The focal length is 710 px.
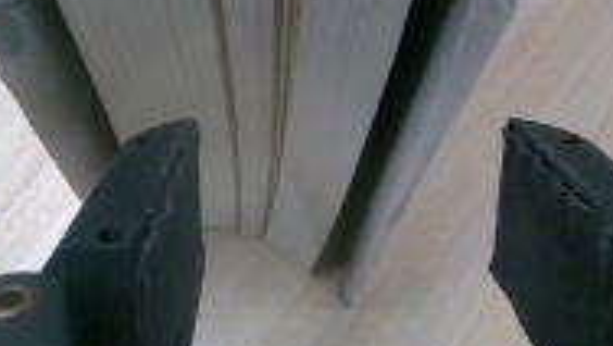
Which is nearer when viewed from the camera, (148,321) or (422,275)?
(148,321)

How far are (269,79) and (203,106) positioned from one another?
0.042ft

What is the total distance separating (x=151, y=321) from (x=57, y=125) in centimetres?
4.1

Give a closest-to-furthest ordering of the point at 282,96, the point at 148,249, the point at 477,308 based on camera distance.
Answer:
the point at 148,249
the point at 282,96
the point at 477,308

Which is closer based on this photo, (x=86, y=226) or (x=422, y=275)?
(x=86, y=226)

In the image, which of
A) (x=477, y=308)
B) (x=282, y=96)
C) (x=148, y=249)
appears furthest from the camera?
(x=477, y=308)

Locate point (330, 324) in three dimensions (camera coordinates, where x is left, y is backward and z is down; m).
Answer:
(-0.006, -0.176, 0.037)

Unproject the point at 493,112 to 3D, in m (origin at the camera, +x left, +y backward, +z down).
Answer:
(-0.053, -0.201, -0.017)

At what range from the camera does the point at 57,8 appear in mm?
88

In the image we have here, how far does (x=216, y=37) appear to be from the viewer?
0.085m

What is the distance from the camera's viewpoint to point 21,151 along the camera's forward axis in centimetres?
18.8

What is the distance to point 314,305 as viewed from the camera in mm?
178

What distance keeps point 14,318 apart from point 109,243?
0.011 metres

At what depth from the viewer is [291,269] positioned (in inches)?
7.11

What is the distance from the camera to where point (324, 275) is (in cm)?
18.1

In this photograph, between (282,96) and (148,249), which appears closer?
(148,249)

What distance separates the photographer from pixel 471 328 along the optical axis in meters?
0.177

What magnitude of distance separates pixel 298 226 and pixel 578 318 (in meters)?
0.084

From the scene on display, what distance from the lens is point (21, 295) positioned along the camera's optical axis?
0.067 m

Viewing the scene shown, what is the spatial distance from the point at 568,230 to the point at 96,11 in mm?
61

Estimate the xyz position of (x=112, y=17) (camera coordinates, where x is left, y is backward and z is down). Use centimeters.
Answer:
(2.3, -8.4, -1.9)

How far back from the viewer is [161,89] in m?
0.097
